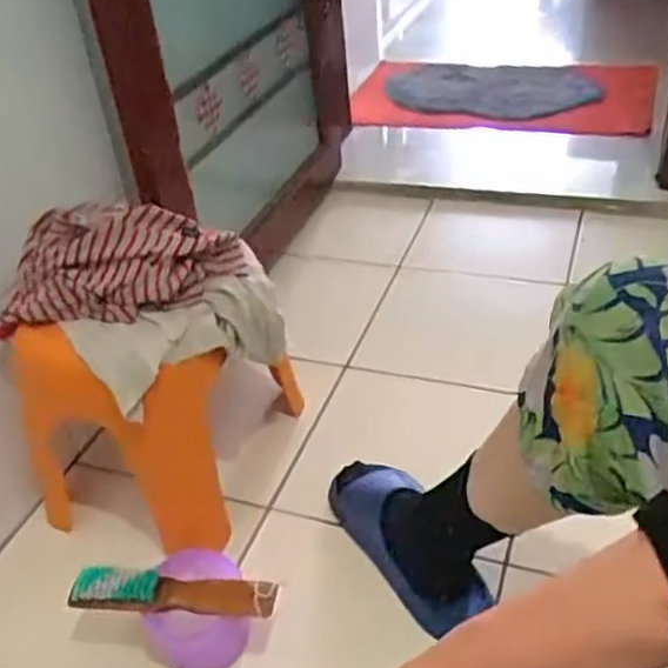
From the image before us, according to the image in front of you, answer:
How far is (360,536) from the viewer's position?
906 millimetres

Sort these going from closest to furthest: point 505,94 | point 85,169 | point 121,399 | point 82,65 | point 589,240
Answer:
1. point 121,399
2. point 82,65
3. point 85,169
4. point 589,240
5. point 505,94

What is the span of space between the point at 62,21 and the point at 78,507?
0.609 m

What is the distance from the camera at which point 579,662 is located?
13.63 inches

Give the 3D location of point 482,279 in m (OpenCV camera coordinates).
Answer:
(0.253, -0.093, 1.306)

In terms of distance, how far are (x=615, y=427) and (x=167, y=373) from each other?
0.449 meters

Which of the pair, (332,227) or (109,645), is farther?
(332,227)

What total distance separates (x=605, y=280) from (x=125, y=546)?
2.327 feet

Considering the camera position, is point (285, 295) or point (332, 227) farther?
point (332, 227)

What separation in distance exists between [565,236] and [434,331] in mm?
305

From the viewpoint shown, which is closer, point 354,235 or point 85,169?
point 85,169

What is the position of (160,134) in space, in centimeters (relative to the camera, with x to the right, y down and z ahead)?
(-22.6, -26.0, 100.1)

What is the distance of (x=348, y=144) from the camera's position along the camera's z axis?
1.699m

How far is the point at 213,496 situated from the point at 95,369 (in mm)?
231

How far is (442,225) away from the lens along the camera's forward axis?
1450mm

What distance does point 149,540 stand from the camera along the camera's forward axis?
974 millimetres

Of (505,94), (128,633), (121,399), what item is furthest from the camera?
(505,94)

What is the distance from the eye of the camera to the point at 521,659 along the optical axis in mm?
352

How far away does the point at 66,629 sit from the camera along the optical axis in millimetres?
862

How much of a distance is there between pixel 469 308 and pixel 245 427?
0.437 meters

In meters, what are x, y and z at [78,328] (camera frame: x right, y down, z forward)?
(-0.273, -0.006, 0.815)

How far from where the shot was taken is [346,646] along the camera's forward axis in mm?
845

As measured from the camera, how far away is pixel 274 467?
3.910ft
